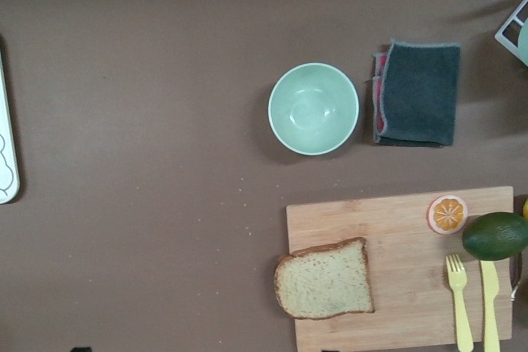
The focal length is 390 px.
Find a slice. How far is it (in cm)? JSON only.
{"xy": [320, 281], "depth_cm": 57.5}
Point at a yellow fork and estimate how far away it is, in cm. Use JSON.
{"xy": [456, 271], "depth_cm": 57.0}
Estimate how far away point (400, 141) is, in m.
0.564
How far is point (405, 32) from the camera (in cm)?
54.5
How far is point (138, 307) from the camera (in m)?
0.626
